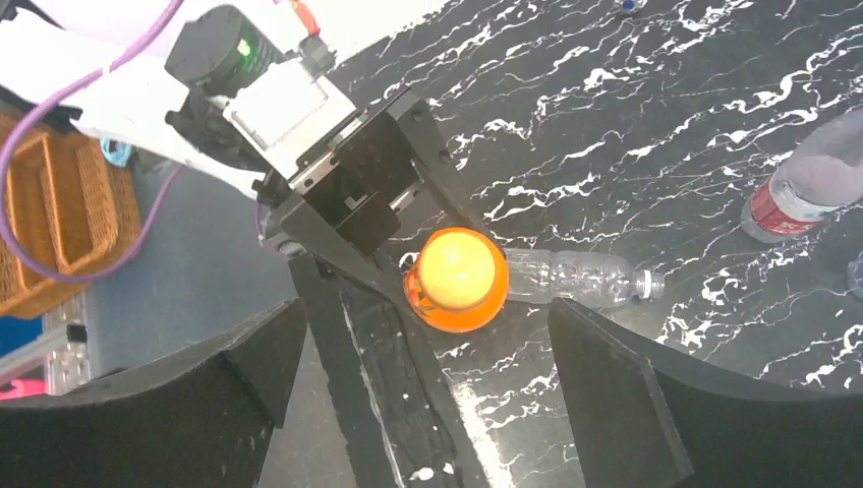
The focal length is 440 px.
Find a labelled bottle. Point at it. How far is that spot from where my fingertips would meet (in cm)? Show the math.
Where the fingertips would meet: pixel (426, 305), depth ~ 14.9 cm
Labelled bottle: pixel (813, 185), depth ~ 34.5 cm
Forward = object depth - fingertip depth = 34.5 - 14.9 = 19.6 cm
Right of the fingertips ~ 30.3 cm
Down from the fingertips ~ -6.9 cm
Total distance = sqrt(forward**2 + right**2 + down**2) = sqrt(19.6**2 + 30.3**2 + (-6.9)**2) = 36.7 cm
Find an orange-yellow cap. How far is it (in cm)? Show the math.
Pixel: (468, 282)
Edge pixels: (444, 233), (469, 307)
Apparent span = sqrt((469 - 444)**2 + (307 - 233)**2) = 78 px
Actual span ~ 3.8 cm
Depth = focal length * actual span / apparent span = 440 * 3.8 / 78 = 21.4 cm
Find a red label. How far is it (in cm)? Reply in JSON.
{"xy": [768, 216], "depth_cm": 40.7}
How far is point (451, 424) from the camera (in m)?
0.521
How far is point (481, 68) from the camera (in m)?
0.593
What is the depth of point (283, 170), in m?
0.239
